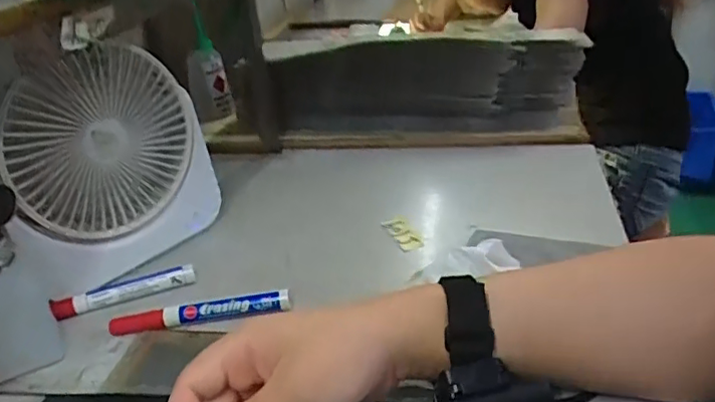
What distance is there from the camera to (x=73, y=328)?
1.590 ft

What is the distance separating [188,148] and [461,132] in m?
0.369

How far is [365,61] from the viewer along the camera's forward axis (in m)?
0.776

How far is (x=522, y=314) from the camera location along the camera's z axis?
35.7cm

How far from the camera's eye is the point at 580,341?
0.357m

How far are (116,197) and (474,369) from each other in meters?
0.351

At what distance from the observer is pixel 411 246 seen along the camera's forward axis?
54.4 cm

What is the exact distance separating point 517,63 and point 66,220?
53.8 cm

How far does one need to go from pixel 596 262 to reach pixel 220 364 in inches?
8.97

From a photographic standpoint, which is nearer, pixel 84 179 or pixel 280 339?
pixel 280 339

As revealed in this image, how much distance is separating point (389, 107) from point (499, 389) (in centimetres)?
54.6

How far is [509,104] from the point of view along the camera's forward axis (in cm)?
76.3

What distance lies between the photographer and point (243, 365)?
1.075 feet

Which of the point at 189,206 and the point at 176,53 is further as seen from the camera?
the point at 176,53

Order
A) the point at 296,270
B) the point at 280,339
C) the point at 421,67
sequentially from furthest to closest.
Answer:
the point at 421,67, the point at 296,270, the point at 280,339

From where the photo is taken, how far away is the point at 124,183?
531mm

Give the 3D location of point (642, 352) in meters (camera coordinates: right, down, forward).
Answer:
(0.167, 0.089, 0.353)

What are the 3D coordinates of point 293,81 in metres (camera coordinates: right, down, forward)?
(-0.088, -0.163, 0.827)

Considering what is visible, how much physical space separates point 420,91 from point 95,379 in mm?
484

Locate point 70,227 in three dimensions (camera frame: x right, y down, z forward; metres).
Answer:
(-0.240, 0.022, 0.504)

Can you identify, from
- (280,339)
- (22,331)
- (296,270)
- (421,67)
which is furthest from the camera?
(421,67)

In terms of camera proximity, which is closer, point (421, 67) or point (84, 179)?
point (84, 179)

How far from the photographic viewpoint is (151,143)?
0.548 m
